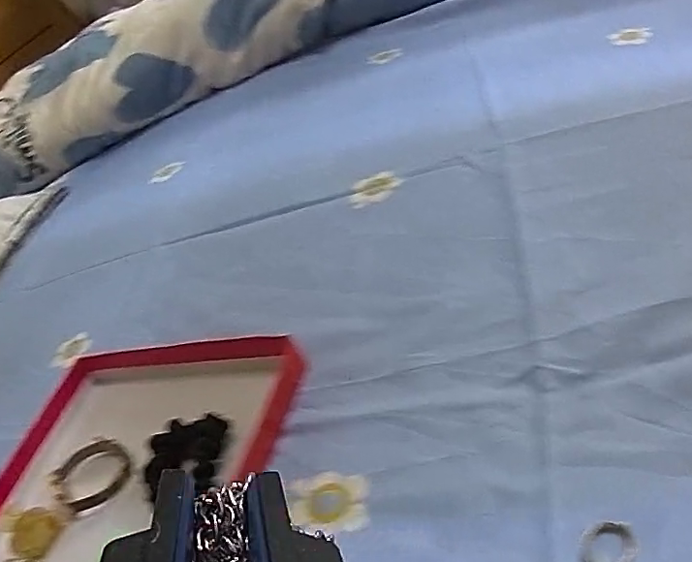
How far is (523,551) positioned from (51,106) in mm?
1008

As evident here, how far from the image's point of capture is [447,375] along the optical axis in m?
0.342

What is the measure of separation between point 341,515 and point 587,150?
13.14 inches

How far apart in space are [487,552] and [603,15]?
0.627m

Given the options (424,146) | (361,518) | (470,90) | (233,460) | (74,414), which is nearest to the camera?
(361,518)

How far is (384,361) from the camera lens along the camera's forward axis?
1.214ft

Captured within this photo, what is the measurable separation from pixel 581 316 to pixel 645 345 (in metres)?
0.046

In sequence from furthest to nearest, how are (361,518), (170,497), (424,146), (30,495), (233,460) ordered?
(424,146)
(30,495)
(233,460)
(361,518)
(170,497)

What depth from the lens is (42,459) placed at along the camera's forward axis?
409 mm

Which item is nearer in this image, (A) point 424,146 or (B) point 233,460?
(B) point 233,460

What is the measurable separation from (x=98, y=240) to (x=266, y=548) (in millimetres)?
669

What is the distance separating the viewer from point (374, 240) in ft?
1.536

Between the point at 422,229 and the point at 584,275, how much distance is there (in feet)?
0.456

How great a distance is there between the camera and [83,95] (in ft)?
3.005

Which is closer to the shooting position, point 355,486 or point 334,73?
point 355,486

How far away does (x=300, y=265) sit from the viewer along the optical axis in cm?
48.2

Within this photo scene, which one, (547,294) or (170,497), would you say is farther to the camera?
(547,294)

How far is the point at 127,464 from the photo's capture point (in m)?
0.371

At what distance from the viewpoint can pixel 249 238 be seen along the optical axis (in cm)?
54.6

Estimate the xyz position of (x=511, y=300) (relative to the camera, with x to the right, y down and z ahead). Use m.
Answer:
(0.104, 0.011, 0.365)

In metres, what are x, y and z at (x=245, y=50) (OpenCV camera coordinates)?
(-0.143, -0.363, 0.882)

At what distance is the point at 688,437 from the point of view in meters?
0.249

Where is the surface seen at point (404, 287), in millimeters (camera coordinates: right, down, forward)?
(41, 4, 415)
